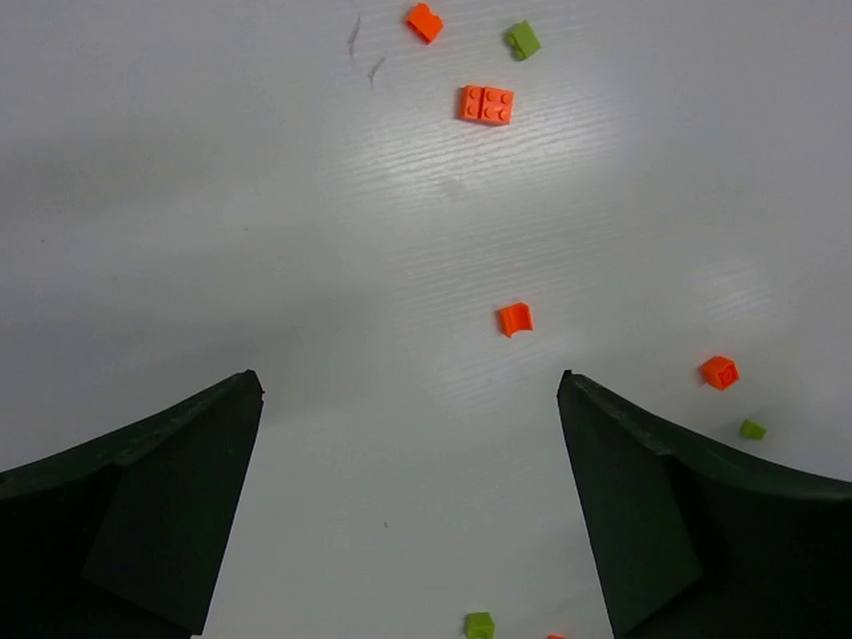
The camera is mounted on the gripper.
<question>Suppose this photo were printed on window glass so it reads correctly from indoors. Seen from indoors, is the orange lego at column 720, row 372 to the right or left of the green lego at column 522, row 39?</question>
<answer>right</answer>
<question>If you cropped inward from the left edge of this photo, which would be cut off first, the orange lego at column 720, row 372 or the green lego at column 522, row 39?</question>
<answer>the green lego</answer>
